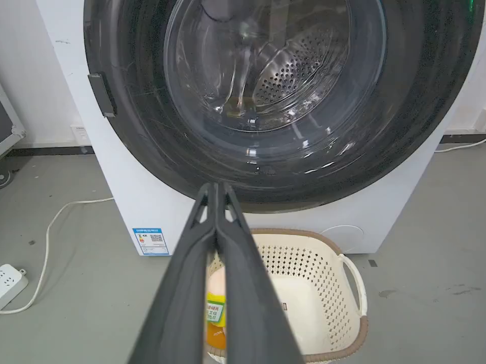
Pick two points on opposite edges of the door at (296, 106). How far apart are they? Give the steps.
Actual size ~ 47.5 cm
Edges: (100, 106), (450, 106)
Size in the image = 450 - 100 = 350 px
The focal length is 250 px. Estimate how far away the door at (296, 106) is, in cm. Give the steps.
Distance from the camera = focal length * actual size / size in the image = 250 * 47.5 / 350 = 33.9 cm
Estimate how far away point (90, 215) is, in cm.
82.8
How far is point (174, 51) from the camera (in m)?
0.353
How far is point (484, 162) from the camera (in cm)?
88.8
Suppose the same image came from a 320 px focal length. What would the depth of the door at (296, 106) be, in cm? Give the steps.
Distance from the camera = focal length * actual size / size in the image = 320 * 47.5 / 350 = 43.4 cm
